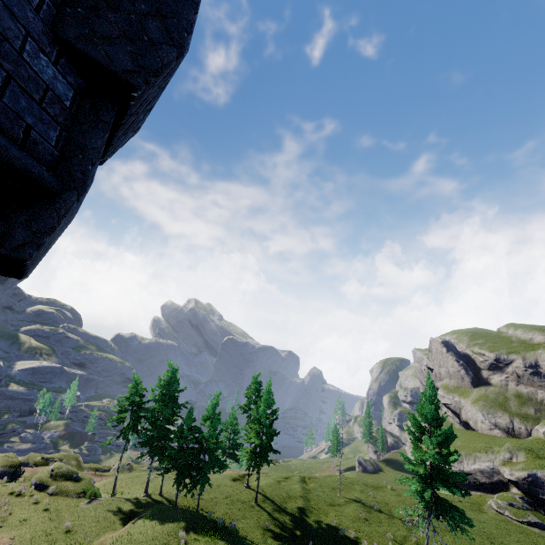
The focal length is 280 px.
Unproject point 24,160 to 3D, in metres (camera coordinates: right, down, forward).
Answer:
(-1.38, -0.62, 1.56)

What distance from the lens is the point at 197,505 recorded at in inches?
1062

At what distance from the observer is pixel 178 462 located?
87.9 ft

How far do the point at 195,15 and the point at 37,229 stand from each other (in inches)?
88.2

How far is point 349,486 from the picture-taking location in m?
39.8

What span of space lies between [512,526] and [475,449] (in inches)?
533

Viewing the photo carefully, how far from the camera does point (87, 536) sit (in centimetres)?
2236

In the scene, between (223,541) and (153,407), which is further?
(153,407)

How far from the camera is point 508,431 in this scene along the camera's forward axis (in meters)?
53.1

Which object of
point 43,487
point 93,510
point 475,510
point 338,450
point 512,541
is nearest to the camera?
point 93,510

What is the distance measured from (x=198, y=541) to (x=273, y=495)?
631 inches

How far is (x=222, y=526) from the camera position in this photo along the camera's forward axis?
23181 millimetres

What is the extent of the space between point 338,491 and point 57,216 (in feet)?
158

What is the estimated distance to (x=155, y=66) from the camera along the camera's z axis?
2.13 metres

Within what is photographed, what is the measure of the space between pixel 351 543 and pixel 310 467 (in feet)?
192

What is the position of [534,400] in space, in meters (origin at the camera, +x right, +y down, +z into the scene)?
(51.70, 25.44, 55.87)

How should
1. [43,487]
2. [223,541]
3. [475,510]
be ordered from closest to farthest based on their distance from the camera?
[223,541], [43,487], [475,510]

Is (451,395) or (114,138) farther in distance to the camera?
(451,395)

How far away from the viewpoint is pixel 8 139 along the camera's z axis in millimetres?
1530

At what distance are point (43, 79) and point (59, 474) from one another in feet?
136

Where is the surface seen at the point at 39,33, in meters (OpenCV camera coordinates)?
(-1.36, -1.39, 1.65)

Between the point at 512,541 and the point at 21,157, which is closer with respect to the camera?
the point at 21,157

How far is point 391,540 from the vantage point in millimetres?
28392
